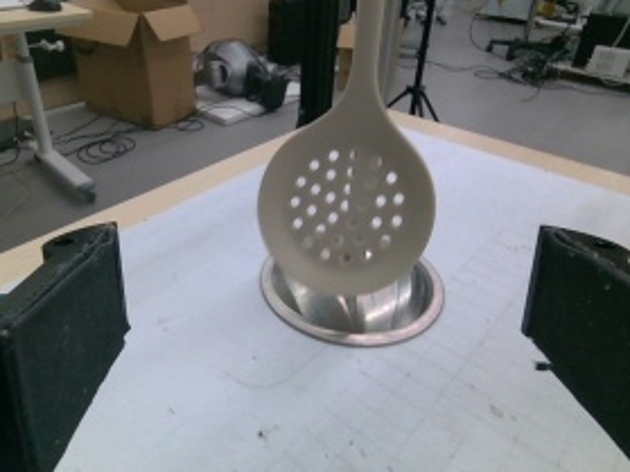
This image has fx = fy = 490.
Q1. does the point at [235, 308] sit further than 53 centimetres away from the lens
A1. no

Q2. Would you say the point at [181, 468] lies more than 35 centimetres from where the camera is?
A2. no

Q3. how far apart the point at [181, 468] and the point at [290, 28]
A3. 307.4 centimetres

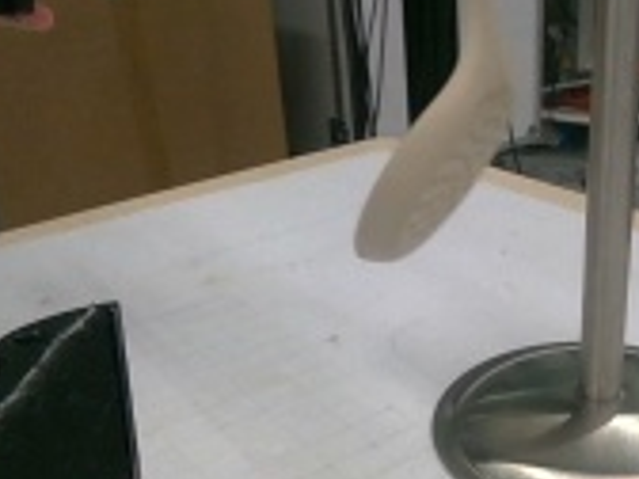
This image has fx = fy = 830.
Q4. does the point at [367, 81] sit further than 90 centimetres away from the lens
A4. yes

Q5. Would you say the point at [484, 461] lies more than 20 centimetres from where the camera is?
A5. yes

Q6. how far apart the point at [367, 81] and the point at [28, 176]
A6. 85.9 centimetres

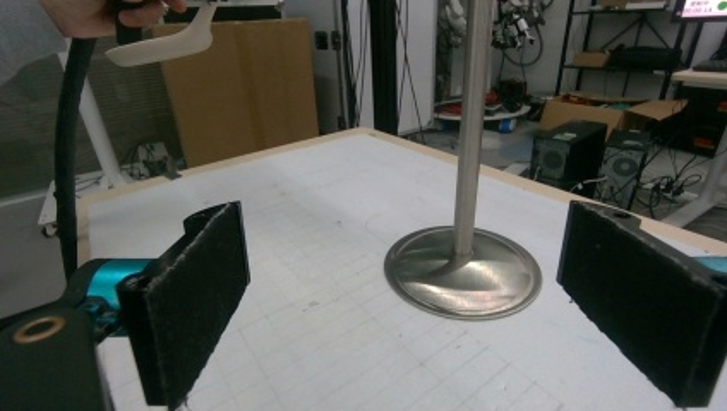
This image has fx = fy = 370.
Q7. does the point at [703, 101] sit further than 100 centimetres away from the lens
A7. yes

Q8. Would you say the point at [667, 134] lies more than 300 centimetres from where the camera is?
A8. no

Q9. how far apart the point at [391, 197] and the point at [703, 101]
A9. 252.7 centimetres

